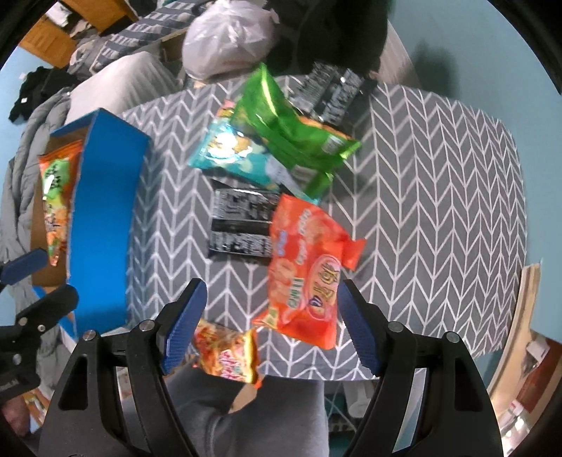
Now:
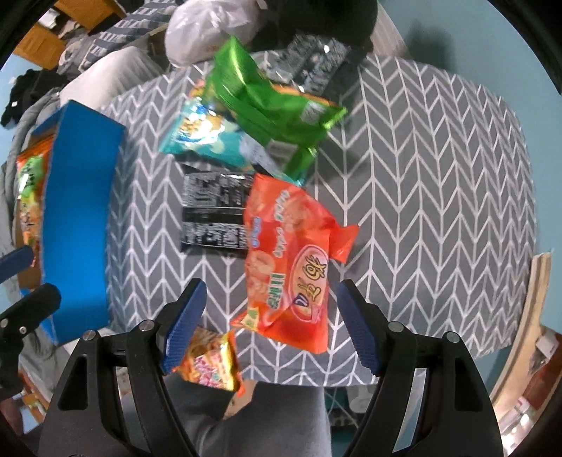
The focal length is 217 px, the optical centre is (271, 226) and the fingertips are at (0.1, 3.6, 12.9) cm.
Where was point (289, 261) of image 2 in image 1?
[307, 268]
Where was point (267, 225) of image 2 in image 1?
[292, 238]
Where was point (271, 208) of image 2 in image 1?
[295, 224]
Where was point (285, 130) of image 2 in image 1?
[308, 158]
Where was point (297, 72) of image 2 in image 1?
[317, 101]
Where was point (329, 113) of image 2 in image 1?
[346, 145]
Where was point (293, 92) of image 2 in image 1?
[316, 124]
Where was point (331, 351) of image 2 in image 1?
[338, 348]
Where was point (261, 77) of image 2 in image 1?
[289, 108]
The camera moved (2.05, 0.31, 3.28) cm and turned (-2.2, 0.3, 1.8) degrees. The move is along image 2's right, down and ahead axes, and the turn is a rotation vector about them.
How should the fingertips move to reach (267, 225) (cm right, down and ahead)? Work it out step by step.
Same point in image 1: (292, 238)
Lens distortion: small
Corrected for the turn = (292, 238) rotated by (2.2, -0.3, -1.8) degrees = (291, 229)
Parallax in x = 291 - 267 = 24 px
Pixels from centre = 291 - 271 = 20 px
Depth = (focal length * move right - pixels from centre * move ahead) / parallax = (217 * 2.05 - 20 * 3.28) / 24 = (444.85 - 65.6) / 24 = 379.25 / 24 = 15.8 cm
Right of the camera = (x - centre x) * depth / focal length = (267 - 271) * 15.8 / 217 = -0.3 cm
Down from the camera = (y - centre y) * depth / focal length = (225 - 226) * 15.8 / 217 = -0.1 cm
Offset = (right, down, depth) - fingertips = (-0.3, -0.1, 15.8) - (0.1, 3.6, 12.9) = (-0.4, -3.7, 2.9) cm
If I closed now, would that point be between the fingertips? no
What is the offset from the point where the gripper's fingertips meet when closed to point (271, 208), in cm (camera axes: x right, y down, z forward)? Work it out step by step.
Same point in image 1: (295, 224)
Lens distortion: small
Corrected for the turn = (295, 224) rotated by (2.2, -0.3, -1.8) degrees = (294, 215)
Parallax in x = 294 - 271 = 23 px
Pixels from centre = 294 - 271 = 23 px
Depth = (focal length * move right - pixels from centre * move ahead) / parallax = (217 * 2.05 - 23 * 3.28) / 23 = (444.85 - 75.44) / 23 = 369.41 / 23 = 16.1 cm
Right of the camera = (x - centre x) * depth / focal length = (271 - 271) * 16.1 / 217 = 0.0 cm
Down from the camera = (y - centre y) * depth / focal length = (208 - 226) * 16.1 / 217 = -1.3 cm
Offset = (right, down, depth) - fingertips = (0.0, -1.3, 16.1) - (0.1, 3.6, 12.9) = (-0.1, -4.9, 3.2) cm
If I closed now, would that point be between the fingertips? no
